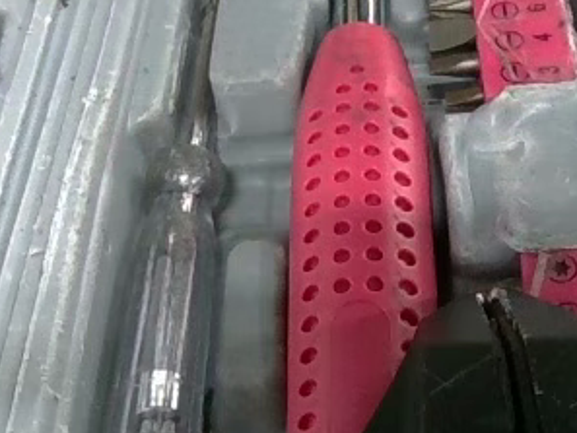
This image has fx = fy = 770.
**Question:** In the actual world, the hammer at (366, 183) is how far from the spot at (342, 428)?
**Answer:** About 37 millimeters, straight-line.

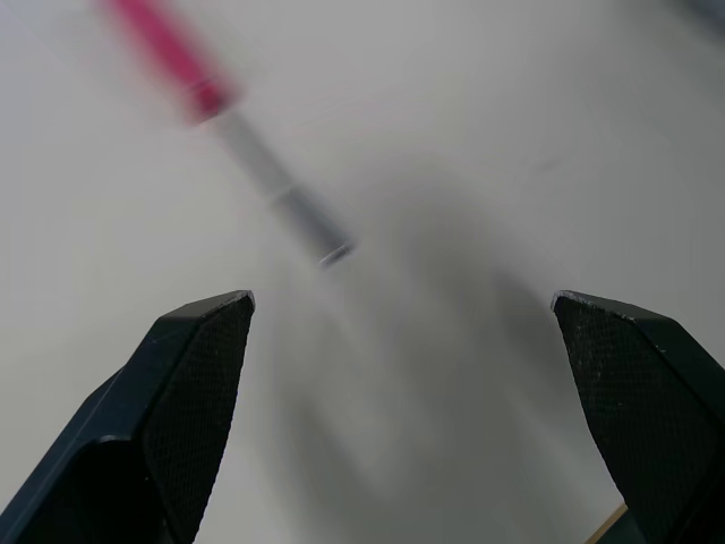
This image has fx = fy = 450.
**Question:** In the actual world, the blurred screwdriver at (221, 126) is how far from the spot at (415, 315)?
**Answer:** About 108 millimeters, straight-line.

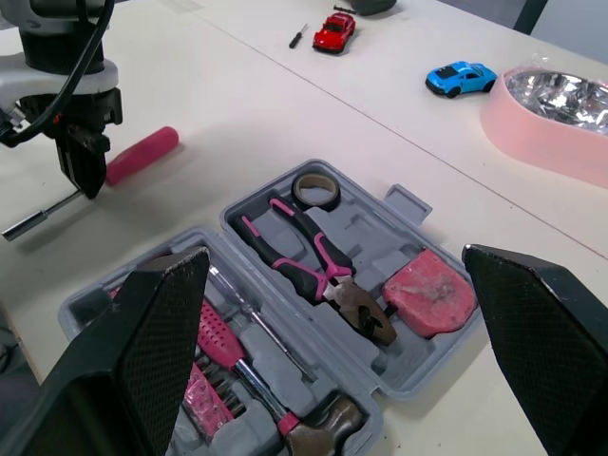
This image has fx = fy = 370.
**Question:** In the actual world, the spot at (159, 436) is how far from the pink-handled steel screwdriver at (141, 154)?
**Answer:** About 331 millimeters, straight-line.

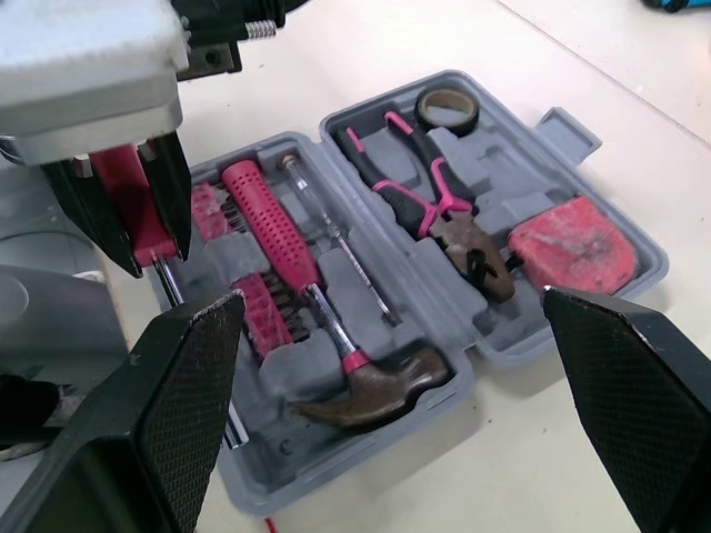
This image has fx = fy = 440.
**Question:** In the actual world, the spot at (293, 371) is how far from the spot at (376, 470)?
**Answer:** About 58 millimeters, straight-line.

